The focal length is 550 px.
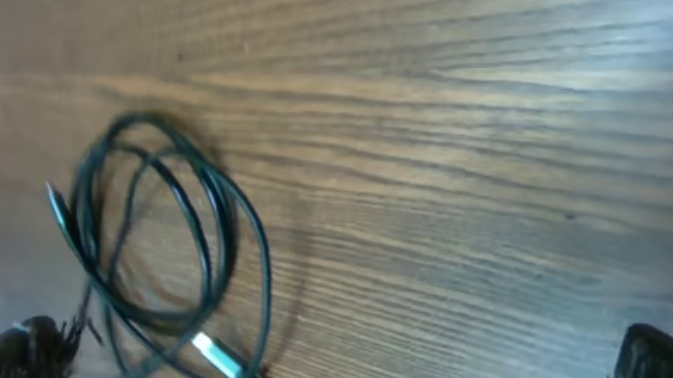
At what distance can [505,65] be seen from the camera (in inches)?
7.75

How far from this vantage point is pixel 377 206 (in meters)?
0.238

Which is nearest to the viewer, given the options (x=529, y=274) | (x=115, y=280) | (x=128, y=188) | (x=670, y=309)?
(x=670, y=309)

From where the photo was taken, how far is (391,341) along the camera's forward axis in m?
0.248

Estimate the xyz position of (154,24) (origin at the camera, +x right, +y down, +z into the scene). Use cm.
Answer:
(-9.7, -8.8, 29.1)

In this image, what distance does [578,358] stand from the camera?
0.204 m

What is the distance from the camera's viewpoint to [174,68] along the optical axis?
0.289 m

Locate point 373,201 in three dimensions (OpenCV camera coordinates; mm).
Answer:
(16, 5, 238)

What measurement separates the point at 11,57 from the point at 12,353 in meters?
0.358

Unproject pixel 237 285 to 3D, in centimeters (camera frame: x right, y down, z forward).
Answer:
(-5.1, 4.9, 29.3)

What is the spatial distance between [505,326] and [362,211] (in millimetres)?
74

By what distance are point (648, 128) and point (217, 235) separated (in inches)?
8.08

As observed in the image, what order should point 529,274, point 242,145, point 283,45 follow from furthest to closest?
point 242,145 → point 283,45 → point 529,274

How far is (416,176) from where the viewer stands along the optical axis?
22.5 centimetres

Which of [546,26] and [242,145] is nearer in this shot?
[546,26]

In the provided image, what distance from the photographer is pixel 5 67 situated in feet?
1.240

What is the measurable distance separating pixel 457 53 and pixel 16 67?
0.310m

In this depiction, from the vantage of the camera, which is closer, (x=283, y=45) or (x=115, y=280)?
(x=283, y=45)

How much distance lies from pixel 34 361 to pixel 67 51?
301 millimetres

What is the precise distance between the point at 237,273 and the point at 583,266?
169 mm

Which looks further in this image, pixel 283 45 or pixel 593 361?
pixel 283 45

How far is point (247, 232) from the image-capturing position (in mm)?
282

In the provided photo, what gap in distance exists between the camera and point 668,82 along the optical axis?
0.558ft
